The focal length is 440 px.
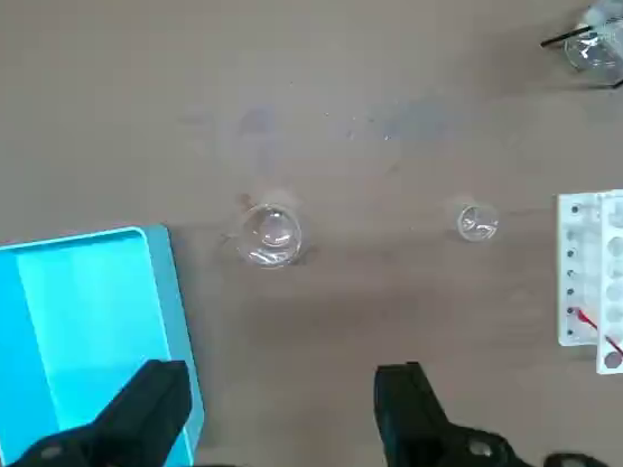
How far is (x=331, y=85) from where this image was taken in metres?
0.574

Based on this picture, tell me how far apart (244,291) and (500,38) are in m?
0.484

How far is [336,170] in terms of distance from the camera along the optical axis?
590mm

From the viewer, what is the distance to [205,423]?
0.651 metres

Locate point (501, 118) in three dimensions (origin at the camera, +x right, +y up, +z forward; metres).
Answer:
(0.255, 0.155, 0.578)

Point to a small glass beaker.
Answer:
(475, 224)

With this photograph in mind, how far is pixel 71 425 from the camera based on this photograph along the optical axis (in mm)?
652

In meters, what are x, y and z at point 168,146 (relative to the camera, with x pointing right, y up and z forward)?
(-0.194, 0.119, 0.588)

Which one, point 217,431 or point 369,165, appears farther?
point 217,431

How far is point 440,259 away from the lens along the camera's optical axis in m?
0.608

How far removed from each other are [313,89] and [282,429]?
494 mm

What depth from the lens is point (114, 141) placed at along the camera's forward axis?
0.587 metres

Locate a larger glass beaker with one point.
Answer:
(270, 232)

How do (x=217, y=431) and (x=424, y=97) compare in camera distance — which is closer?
(x=424, y=97)

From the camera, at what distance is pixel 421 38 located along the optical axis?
564 millimetres

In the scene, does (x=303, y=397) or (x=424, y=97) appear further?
(x=303, y=397)

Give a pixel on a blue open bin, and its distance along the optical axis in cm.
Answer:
(64, 341), 63.1 cm

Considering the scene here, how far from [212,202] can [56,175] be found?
0.218m

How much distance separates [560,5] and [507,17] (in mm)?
71

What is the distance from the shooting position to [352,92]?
0.575 meters
